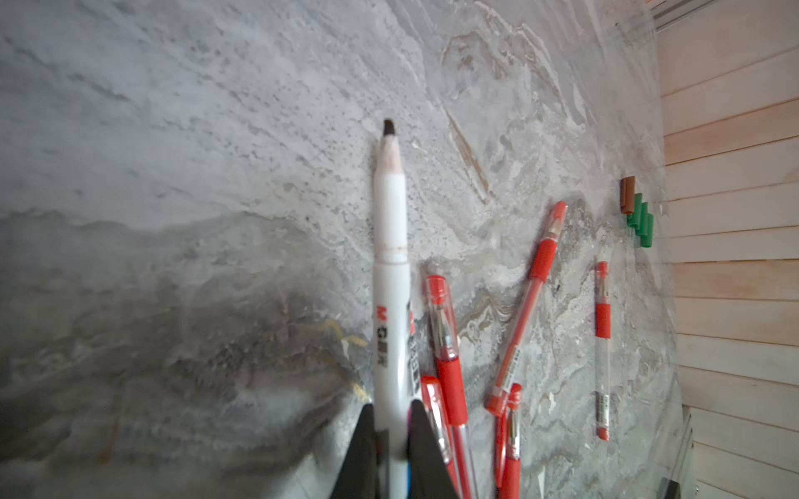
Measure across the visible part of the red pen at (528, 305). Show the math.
Physical size ≈ 14.6 cm
Edge pixels: (493, 414), (562, 202)
Size in the image = √((562 − 493)² + (414 − 202)²) = 223 px
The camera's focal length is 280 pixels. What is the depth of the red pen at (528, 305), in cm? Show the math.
Depth = focal length × physical size / size in the image = 280 × 14.6 / 223 = 18.3 cm
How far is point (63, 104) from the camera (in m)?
0.063
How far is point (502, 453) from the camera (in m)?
0.154
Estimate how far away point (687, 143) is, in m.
0.521
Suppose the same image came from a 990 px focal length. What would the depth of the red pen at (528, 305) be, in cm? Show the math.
Depth = focal length × physical size / size in the image = 990 × 14.6 / 223 = 64.8 cm
